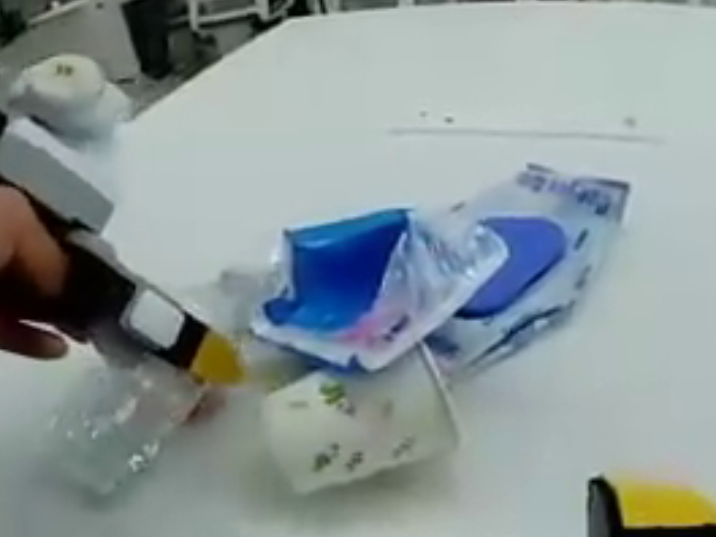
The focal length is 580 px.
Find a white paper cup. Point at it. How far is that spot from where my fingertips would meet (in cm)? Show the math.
Where the fingertips would meet: at (323, 481), depth ≈ 12.8 cm
White paper cup: at (334, 427), depth ≈ 24.0 cm
Forward = object depth - fingertip depth = 24.0 - 12.8 = 11.2 cm
Right of the fingertips ≈ 1.5 cm
Down from the fingertips ≈ 2.3 cm
Distance = sqrt(forward^2 + right^2 + down^2) = sqrt(11.2^2 + 1.5^2 + 2.3^2) = 11.5 cm
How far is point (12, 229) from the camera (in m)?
0.236
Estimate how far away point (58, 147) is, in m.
0.249
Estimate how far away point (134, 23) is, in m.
3.448
